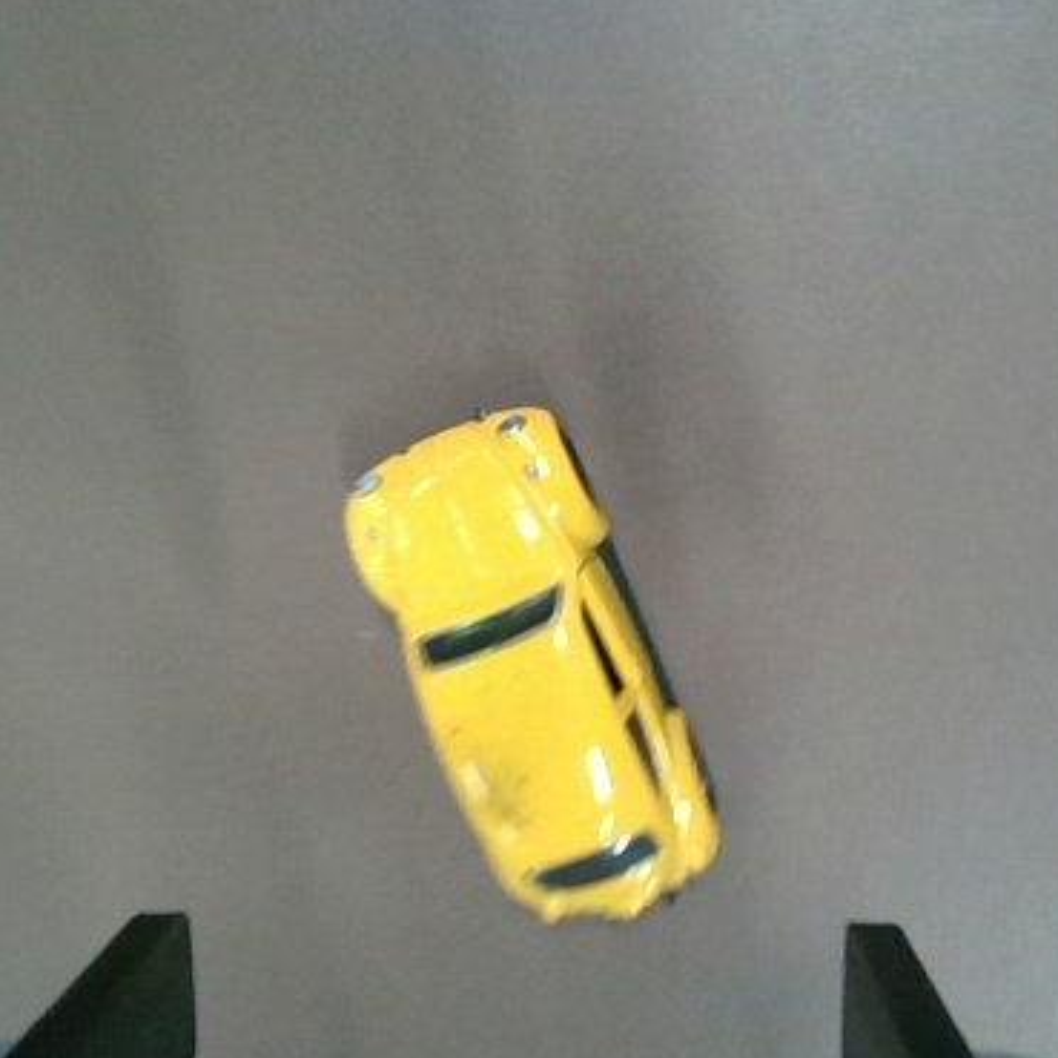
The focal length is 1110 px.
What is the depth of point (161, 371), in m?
0.238
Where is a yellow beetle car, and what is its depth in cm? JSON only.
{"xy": [531, 703], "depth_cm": 20.1}
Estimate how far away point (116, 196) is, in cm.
23.4
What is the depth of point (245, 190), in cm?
23.1
